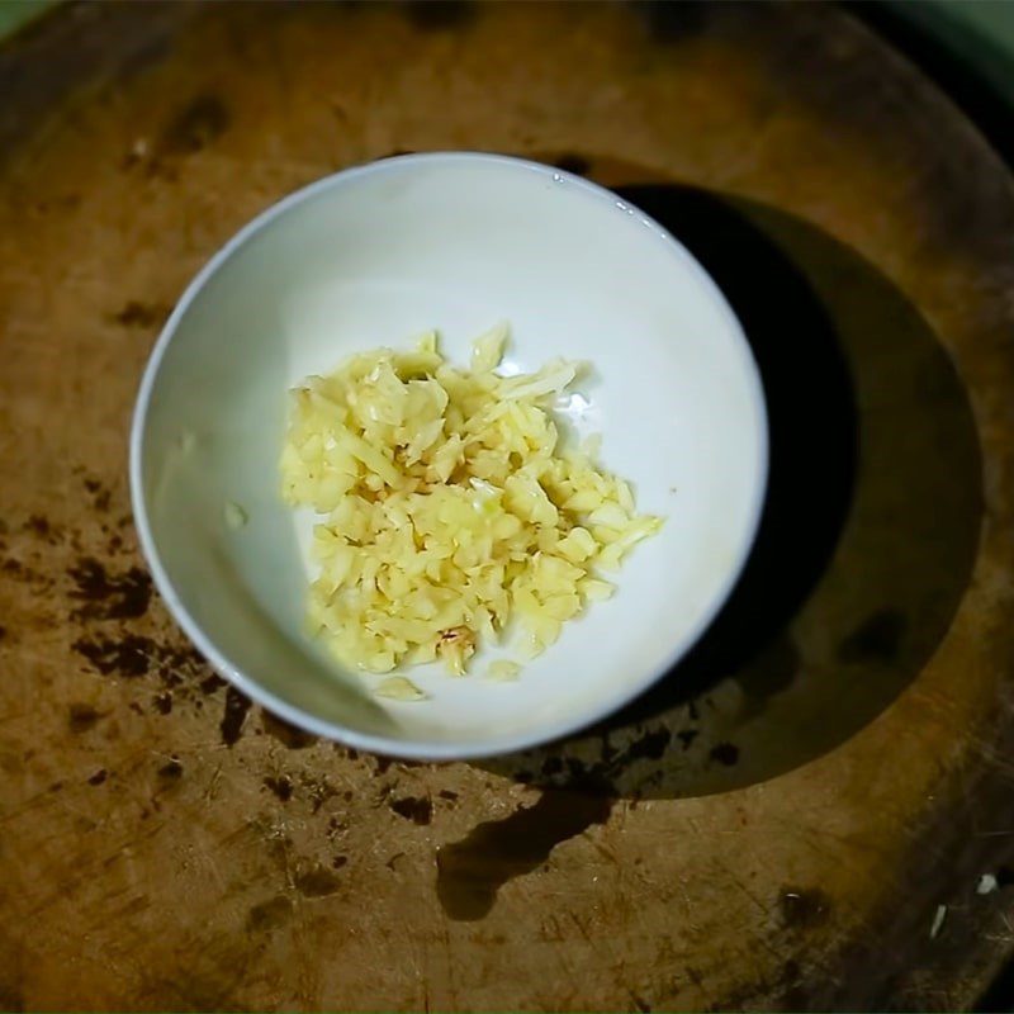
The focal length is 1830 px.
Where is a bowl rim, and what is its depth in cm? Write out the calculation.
Pixel: (423, 744)
Edges: (160, 587), (753, 354)
Apparent size = sqrt((753 - 160)^2 + (587 - 354)^2) = 637 px
True size: about 11.0 cm
Depth = focal length * true size / apparent size = 1830 * 11.0 / 637 = 31.6 cm
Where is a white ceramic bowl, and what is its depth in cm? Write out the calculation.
Pixel: (460, 290)
Edges: (131, 478), (759, 382)
Apparent size = sqrt((759 - 131)^2 + (478 - 382)^2) = 635 px
True size: about 11.8 cm
Depth = focal length * true size / apparent size = 1830 * 11.8 / 635 = 34.0 cm
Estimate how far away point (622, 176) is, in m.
0.363
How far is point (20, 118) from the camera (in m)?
0.373
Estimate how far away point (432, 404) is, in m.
0.340
